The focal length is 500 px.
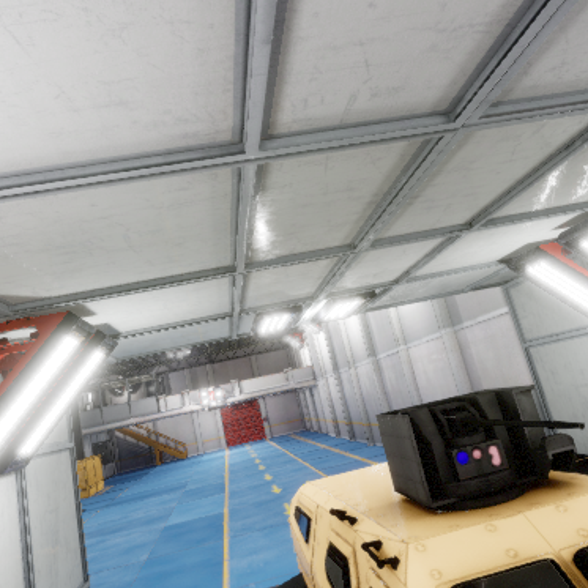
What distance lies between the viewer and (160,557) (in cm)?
1299

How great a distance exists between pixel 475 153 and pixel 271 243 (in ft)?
5.12

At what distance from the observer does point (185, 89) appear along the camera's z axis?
1.80 metres

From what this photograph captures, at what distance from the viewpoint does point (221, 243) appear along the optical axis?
3.58m

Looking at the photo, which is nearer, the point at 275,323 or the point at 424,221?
the point at 424,221

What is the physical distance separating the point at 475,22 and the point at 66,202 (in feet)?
6.45

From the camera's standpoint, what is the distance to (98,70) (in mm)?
1604

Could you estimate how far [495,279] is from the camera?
27.8 ft

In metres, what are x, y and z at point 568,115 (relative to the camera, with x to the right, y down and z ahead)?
(1.43, -0.94, 2.67)

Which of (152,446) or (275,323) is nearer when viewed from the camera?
(275,323)

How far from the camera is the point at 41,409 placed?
194 inches

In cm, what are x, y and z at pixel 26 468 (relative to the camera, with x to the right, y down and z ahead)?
(-305, 197, 570)

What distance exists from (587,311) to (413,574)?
206 inches

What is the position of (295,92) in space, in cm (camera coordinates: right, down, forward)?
(0, -81, 198)

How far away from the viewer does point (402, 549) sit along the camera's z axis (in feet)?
8.49

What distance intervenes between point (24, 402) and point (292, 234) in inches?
108

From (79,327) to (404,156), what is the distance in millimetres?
3132

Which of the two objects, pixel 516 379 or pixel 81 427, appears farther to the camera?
pixel 81 427

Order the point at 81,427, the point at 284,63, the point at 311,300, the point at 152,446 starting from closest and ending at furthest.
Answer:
the point at 284,63 → the point at 311,300 → the point at 81,427 → the point at 152,446

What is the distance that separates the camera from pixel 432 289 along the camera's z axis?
7.95m

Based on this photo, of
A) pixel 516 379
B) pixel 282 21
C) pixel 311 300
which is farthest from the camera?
pixel 516 379

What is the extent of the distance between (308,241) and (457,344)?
40.3 ft

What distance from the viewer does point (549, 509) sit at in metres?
2.69
